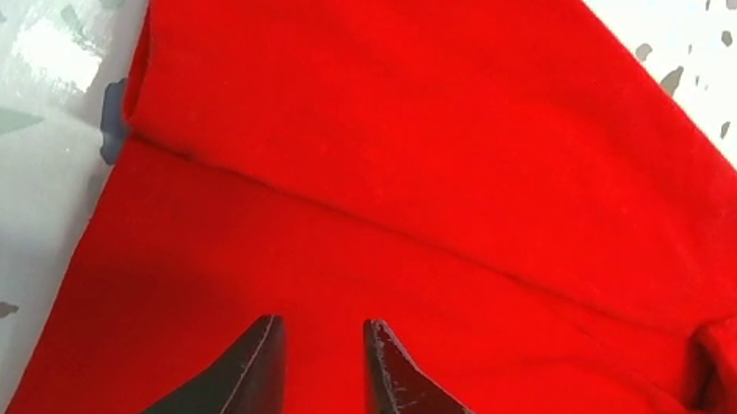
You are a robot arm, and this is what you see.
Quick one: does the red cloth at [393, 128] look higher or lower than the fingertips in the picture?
Higher.
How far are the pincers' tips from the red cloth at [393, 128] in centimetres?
~8.2 cm.
